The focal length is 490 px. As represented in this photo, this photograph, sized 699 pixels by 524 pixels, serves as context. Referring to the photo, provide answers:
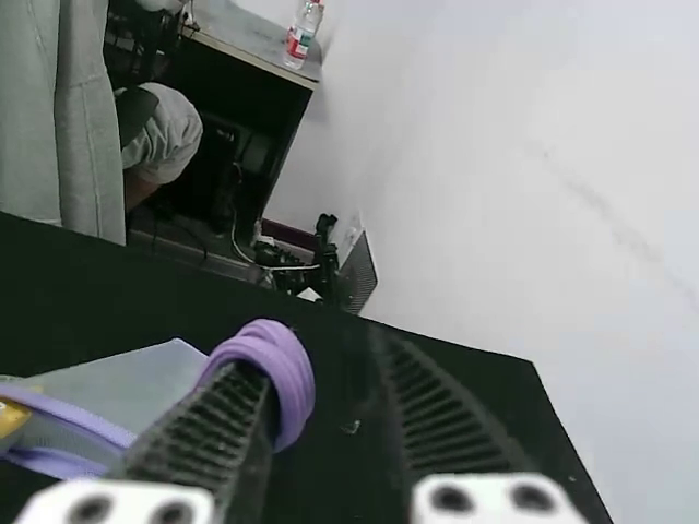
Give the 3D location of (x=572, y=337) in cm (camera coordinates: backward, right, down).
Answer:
(-63.1, 29.2, 10.2)

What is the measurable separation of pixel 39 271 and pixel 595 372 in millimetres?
613

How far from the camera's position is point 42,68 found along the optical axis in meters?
0.535

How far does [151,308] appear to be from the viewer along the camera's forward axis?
1.576ft

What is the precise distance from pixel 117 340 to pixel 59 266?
10.6 cm

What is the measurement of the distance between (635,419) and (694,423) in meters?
0.064

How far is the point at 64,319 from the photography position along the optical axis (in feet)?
1.432

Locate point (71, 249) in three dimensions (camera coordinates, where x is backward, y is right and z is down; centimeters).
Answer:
(-50.4, -27.6, -0.9)

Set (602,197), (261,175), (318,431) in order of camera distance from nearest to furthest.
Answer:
1. (318,431)
2. (602,197)
3. (261,175)

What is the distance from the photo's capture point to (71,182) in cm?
61.4

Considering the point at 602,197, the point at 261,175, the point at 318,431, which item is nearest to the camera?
the point at 318,431

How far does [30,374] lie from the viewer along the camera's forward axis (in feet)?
1.268

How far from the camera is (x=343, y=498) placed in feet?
1.321

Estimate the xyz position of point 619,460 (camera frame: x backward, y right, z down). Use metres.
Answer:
(-0.542, 0.303, 0.222)

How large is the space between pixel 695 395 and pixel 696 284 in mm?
111

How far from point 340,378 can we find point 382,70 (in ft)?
3.462

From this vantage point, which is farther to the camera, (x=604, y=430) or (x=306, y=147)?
(x=306, y=147)

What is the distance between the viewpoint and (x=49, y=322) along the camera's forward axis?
1.405ft

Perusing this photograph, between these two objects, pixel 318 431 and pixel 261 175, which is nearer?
pixel 318 431

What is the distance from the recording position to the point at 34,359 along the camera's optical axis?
39.8 centimetres

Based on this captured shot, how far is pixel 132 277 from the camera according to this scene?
1.651 feet

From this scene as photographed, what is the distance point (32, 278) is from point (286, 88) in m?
1.024

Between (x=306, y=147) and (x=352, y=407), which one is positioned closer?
(x=352, y=407)
